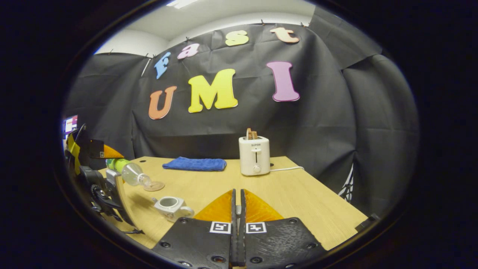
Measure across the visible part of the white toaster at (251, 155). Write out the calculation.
Physical size: about 12.2 cm
Endpoints: (239, 156), (269, 155)
Size in pixels = sqrt((269 - 239)^2 + (156 - 155)^2) = 30 px
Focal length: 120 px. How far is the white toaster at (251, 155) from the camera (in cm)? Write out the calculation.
Depth = focal length * physical size / size in pixels = 120 * 12.2 / 30 = 48.8 cm
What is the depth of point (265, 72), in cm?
62.2
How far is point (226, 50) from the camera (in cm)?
68.7
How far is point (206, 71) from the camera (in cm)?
72.1
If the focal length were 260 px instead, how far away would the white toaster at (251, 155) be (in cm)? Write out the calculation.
Depth = focal length * physical size / size in pixels = 260 * 12.2 / 30 = 105.7 cm
